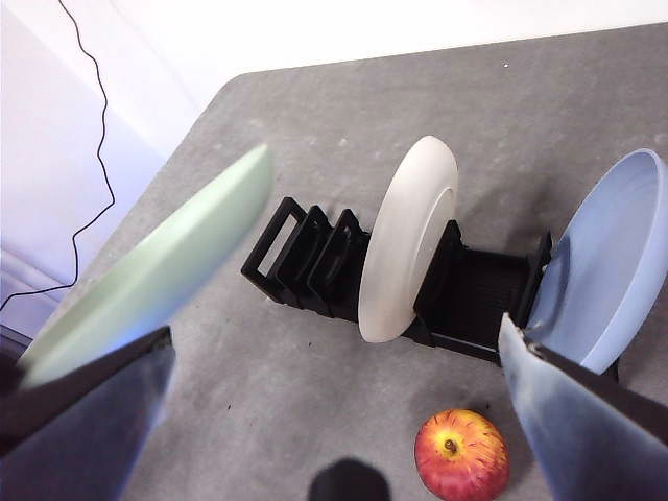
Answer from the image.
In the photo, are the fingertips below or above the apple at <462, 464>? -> above
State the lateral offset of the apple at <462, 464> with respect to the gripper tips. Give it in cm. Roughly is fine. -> 9 right
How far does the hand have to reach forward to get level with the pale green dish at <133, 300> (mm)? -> 59
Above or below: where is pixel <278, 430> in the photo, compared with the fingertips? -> below
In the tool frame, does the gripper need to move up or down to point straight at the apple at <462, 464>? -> down
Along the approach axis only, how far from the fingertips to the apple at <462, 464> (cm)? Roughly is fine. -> 16
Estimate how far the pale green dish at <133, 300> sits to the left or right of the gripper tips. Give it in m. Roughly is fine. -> 0.09 left
